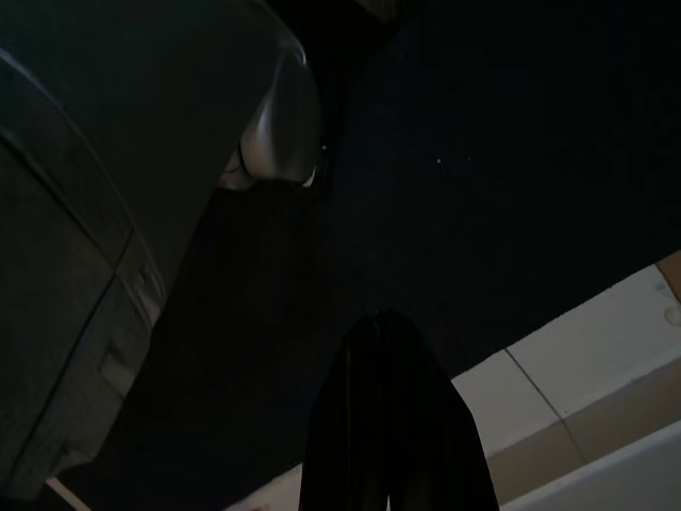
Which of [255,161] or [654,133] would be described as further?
[654,133]

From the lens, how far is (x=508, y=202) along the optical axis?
565 millimetres

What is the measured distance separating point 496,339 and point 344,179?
1.035 ft

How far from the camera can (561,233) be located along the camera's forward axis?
0.566m

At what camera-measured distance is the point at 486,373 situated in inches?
25.81

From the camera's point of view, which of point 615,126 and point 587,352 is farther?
point 587,352

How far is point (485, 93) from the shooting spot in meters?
0.538

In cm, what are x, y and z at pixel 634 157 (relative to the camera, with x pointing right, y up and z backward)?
(36.4, 11.6, -53.2)

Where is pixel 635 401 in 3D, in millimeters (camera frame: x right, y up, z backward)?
(419, -215, -611)

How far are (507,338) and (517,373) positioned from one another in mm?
73

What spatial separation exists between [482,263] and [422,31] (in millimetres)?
309

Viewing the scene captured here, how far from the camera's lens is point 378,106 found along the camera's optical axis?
1.837 ft

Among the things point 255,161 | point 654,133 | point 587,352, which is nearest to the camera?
point 255,161

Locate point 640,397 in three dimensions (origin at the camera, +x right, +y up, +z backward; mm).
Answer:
(424, -209, -609)

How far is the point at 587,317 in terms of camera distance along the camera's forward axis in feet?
1.984

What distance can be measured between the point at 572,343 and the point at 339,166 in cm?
42.0

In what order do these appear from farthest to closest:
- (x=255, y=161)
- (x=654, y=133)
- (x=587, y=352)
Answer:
(x=587, y=352)
(x=654, y=133)
(x=255, y=161)

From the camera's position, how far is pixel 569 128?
0.535 meters

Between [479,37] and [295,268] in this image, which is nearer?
[479,37]

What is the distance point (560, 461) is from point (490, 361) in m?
0.174

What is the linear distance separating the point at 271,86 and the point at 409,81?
0.341 m

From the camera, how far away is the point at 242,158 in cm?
27.0

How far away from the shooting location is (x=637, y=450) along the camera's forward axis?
0.576 metres
